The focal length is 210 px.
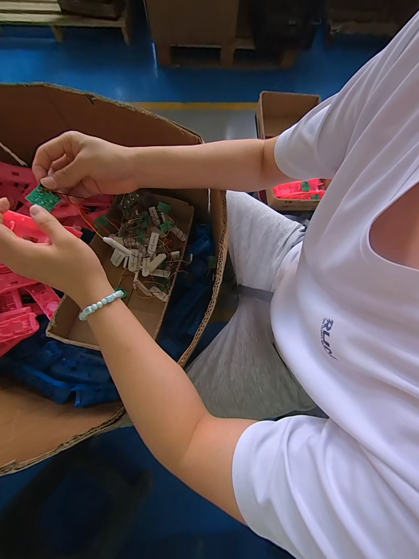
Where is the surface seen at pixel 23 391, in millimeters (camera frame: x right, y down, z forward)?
(-438, 262, 496)

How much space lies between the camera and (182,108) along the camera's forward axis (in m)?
1.51

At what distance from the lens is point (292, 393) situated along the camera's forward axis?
16.58 inches

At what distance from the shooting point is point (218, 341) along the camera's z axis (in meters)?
0.52

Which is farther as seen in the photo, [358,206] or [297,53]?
[297,53]

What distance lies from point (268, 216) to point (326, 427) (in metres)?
0.47

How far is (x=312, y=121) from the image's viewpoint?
0.877 feet

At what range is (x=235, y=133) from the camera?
5.608ft

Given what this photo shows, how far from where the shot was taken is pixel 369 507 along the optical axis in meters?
0.12

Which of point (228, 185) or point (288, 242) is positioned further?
point (288, 242)

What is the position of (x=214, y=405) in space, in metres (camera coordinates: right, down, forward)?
(0.010, 0.265, 0.444)

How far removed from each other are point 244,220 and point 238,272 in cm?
13.7

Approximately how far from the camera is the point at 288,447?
6.88 inches

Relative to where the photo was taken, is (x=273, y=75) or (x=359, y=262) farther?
(x=273, y=75)

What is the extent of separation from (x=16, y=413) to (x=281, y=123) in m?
1.14

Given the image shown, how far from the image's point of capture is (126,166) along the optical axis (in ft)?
0.94

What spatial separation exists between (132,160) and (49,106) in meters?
0.36

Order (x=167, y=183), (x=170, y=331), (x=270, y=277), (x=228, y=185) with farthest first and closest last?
(x=170, y=331), (x=270, y=277), (x=228, y=185), (x=167, y=183)

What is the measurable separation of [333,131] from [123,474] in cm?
116.4

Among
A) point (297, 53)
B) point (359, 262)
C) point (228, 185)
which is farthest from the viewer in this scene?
point (297, 53)

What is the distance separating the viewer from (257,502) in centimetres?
16.5

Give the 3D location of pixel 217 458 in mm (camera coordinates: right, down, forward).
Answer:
(9, 187, 222)

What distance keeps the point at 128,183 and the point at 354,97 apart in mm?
286
